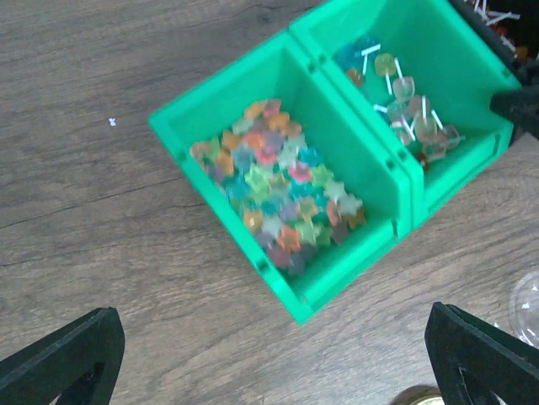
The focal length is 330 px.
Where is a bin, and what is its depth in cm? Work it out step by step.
Position in the image: (275, 71)
Endpoints: (223, 69), (369, 264)
Span in the image = √((369 - 223)² + (264 - 69)²) = 244 px
Actual span ≈ 17.6 cm
Distance = focal length · actual span / span in the image = 330 · 17.6 / 244 = 23.8 cm
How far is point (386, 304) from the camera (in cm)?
29.2
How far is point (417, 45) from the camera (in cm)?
29.3
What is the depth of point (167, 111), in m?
0.220
